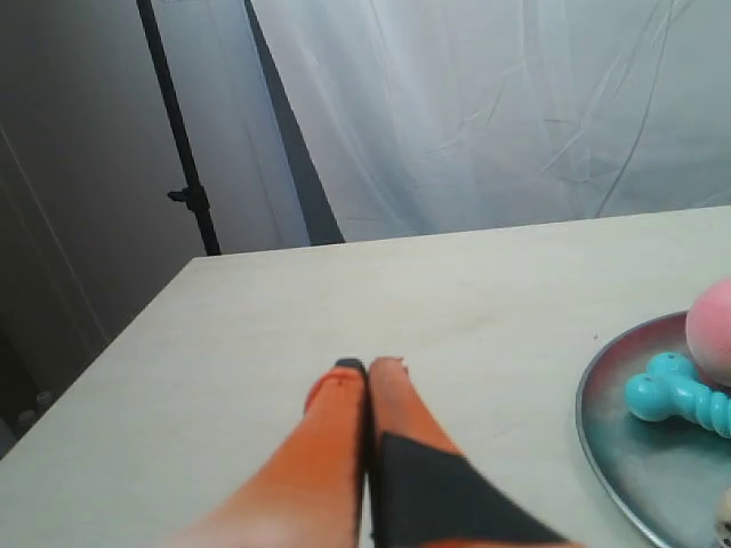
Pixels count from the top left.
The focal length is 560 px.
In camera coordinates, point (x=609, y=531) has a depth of 31.8 cm.
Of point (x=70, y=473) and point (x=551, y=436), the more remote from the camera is point (x=70, y=473).
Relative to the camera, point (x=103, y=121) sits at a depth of 110.2 cm.
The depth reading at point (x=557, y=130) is 78.7 cm.
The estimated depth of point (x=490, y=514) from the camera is 6.6 cm.
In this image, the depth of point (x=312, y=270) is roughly 69.9 cm.
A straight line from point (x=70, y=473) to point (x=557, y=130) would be 69.5 cm long.
